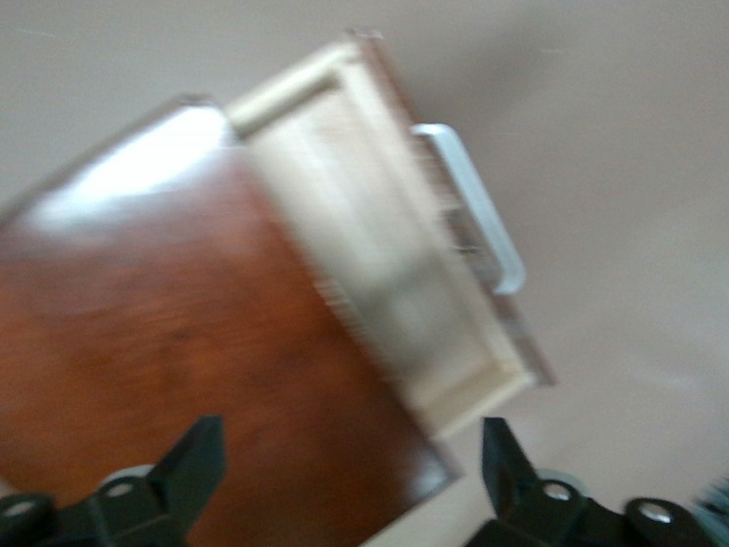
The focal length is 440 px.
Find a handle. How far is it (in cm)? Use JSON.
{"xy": [447, 141], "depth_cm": 36.1}
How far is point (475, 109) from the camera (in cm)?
51.1
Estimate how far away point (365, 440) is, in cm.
33.8
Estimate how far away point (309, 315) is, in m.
0.308
